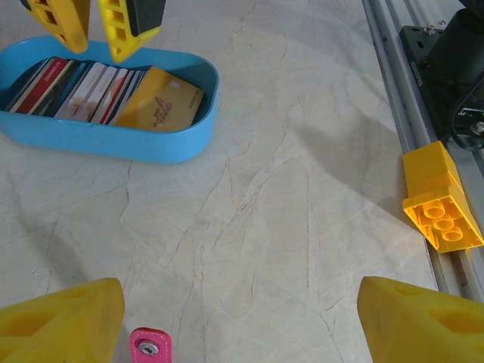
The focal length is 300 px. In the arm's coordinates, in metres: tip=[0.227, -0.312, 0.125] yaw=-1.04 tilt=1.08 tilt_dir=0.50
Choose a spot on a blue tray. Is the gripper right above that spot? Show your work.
Blue tray: at (165, 147)
Going straight down, the gripper lands at: (230, 344)
Gap right in the picture ≈ -0.051 m
Gap up in the picture ≈ 0.127 m
Picture right, in the arm's axes = (cos(yaw), sin(yaw)) = (cos(-1.04), sin(-1.04)) = (0.506, -0.862)
Picture up, in the arm's axes = (-sin(yaw), cos(yaw)) = (0.862, 0.506)
Move = gap right × picture right + gap up × picture up = -0.051 × (0.506, -0.862) + 0.127 × (0.862, 0.506) = (0.084, 0.108) m
Target = tip + move = (0.227, -0.312) + (0.084, 0.108) = (0.311, -0.204) m
Length of the move = √(0.084² + 0.108²) = 0.137 m
Lined up (within 0.02 m)? 0.137 ≥ 0.02, so no
